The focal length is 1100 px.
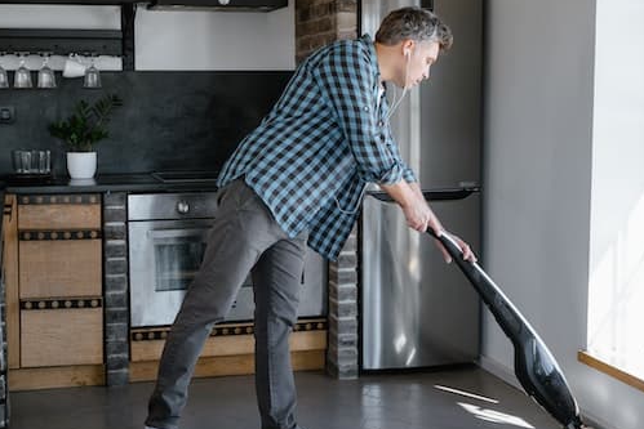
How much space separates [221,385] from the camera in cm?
456

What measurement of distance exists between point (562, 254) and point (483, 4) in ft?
3.92

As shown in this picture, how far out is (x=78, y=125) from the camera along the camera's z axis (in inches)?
187

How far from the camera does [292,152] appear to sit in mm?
3280

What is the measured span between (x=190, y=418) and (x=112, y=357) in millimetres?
588

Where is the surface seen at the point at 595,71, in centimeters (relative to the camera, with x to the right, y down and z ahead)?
(95, -50, 381)

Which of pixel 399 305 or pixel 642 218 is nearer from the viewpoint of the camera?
pixel 642 218

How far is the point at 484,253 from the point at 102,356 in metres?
1.68

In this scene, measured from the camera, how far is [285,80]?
16.9ft

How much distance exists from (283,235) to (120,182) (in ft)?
4.54

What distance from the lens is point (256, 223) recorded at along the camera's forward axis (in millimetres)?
3307

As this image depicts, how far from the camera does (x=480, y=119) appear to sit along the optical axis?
15.3ft

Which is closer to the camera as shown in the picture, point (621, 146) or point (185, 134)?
point (621, 146)

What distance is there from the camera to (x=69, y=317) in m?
4.47

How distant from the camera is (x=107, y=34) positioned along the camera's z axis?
4.90 meters

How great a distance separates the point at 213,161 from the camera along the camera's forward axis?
5.12 metres

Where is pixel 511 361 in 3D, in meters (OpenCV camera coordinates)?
(0.79, 0.61, 4.56)

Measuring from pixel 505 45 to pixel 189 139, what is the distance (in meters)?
1.52

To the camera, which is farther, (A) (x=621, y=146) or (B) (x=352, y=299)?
(B) (x=352, y=299)

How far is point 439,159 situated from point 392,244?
406 millimetres

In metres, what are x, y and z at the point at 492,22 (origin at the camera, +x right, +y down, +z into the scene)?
(0.72, -0.81, 4.65)
